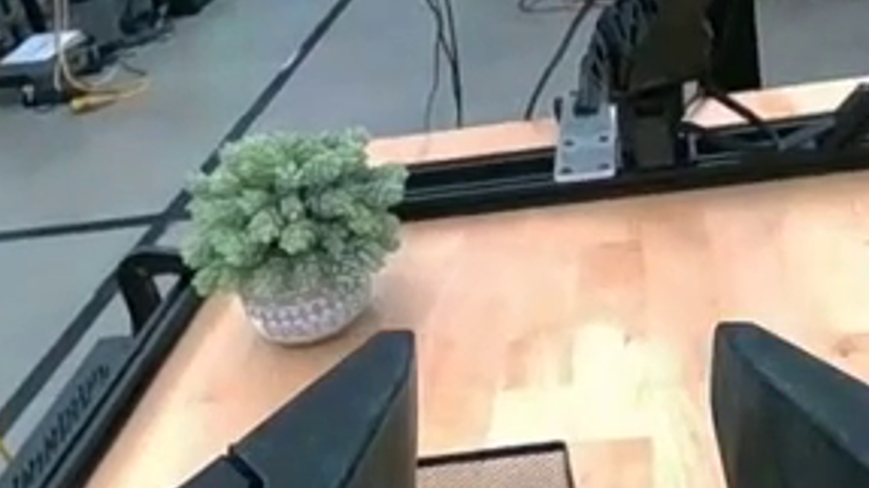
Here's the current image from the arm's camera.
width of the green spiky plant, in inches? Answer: roughly 5.3 inches
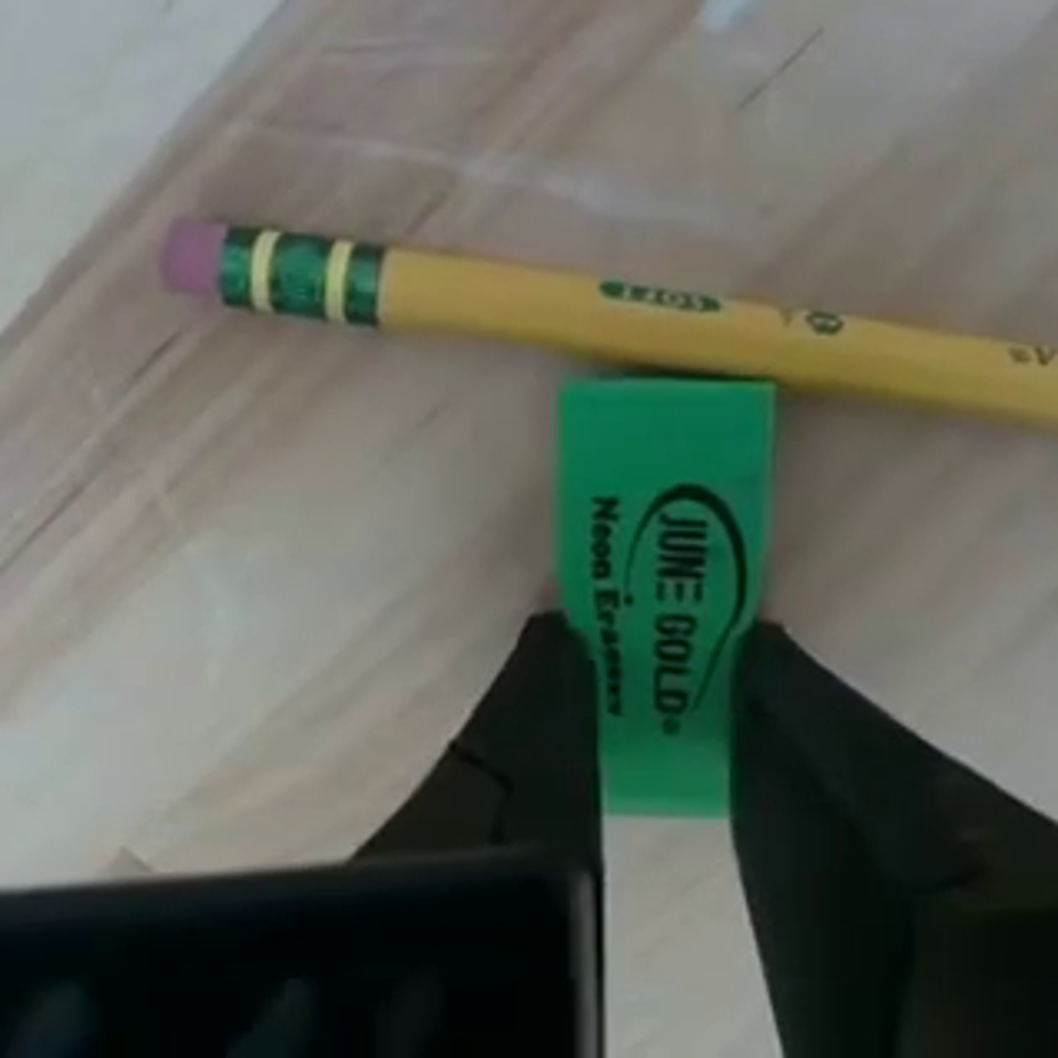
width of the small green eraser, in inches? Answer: roughly 0.7 inches
